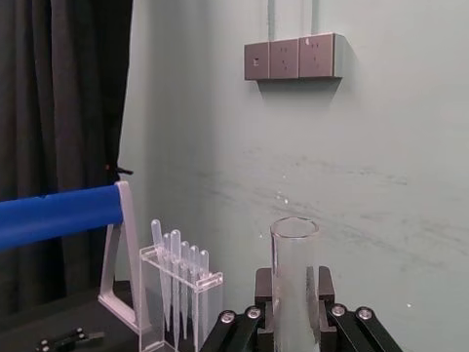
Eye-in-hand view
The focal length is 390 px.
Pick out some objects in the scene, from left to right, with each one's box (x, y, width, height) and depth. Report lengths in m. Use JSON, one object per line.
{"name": "plastic pipette", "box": [151, 219, 18, 106], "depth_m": 0.625}
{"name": "plastic pipette", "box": [161, 233, 11, 98], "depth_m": 0.654}
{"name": "plastic pipette", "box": [199, 250, 11, 90], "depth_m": 0.550}
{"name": "wall socket", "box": [244, 42, 26, 38], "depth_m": 0.908}
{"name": "wall socket", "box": [269, 39, 30, 40], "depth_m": 0.848}
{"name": "wall socket", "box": [299, 33, 46, 45], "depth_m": 0.778}

